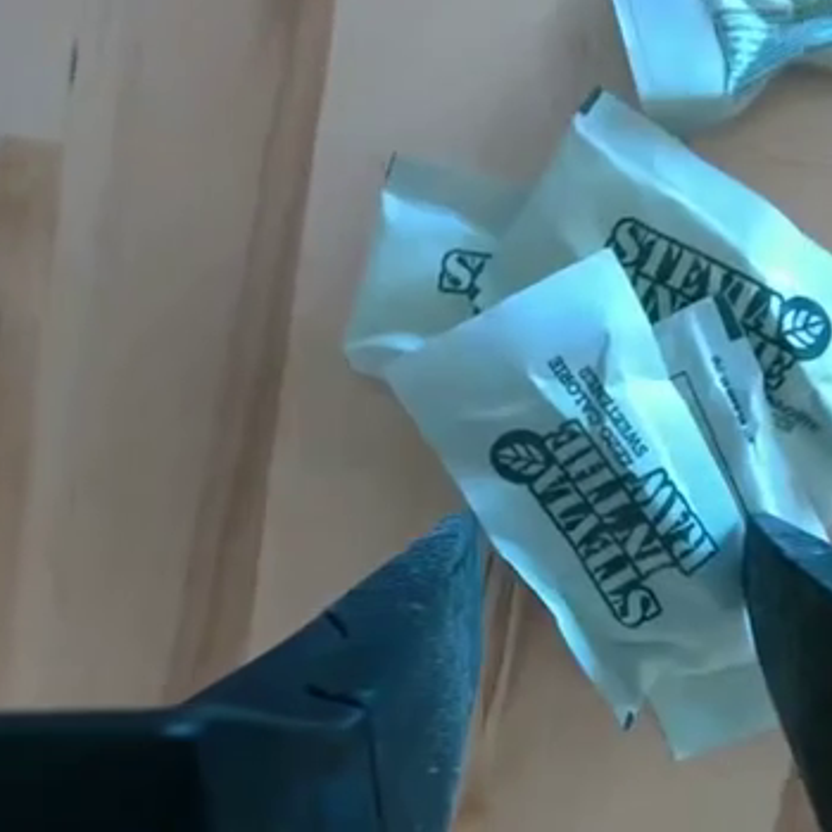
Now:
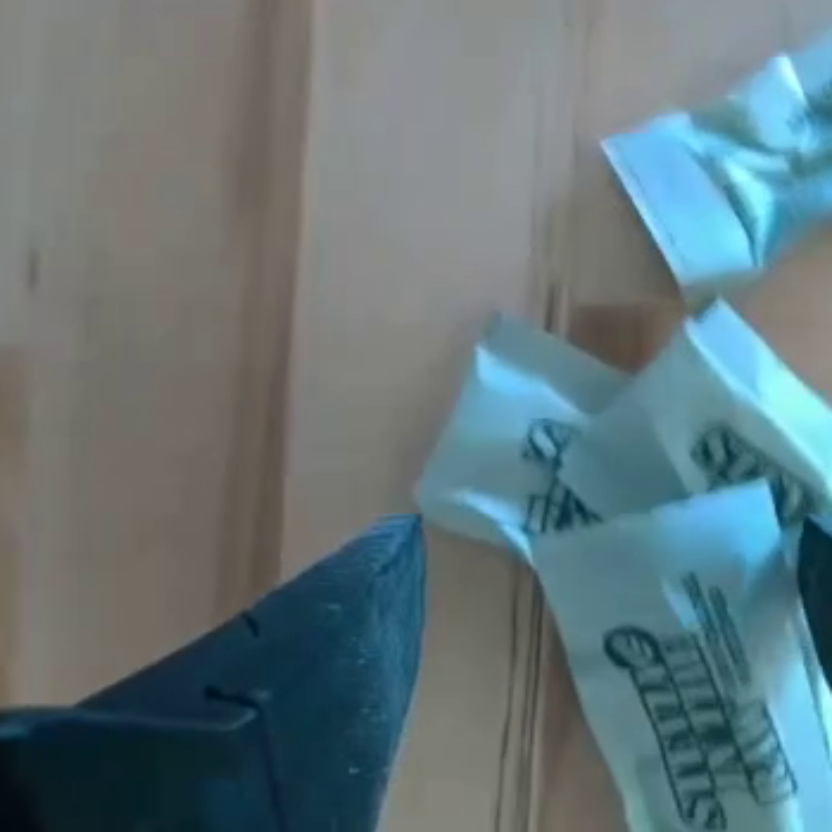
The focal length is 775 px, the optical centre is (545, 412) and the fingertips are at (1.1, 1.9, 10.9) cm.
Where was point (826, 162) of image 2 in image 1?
out of view
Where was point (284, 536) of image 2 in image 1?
[284, 378]
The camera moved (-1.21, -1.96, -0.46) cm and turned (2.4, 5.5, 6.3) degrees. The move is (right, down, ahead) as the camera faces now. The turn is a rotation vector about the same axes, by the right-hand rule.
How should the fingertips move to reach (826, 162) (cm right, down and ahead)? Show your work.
Same point in image 1: out of view, so can't triangulate
Depth by eye ≈ 11.5 cm
Right of the camera = (x - centre x) * depth / focal length = (826 - 545) * 11.5 / 775 = 4.2 cm
Down from the camera = (y - centre y) * depth / focal length = (162 - 412) * 11.5 / 775 = -3.7 cm
Offset = (right, down, depth) - fingertips = (4.2, -3.7, 11.5) - (1.1, 1.9, 10.9) = (3.1, -5.6, 0.6) cm
Would closing now pinch that exact spot? no
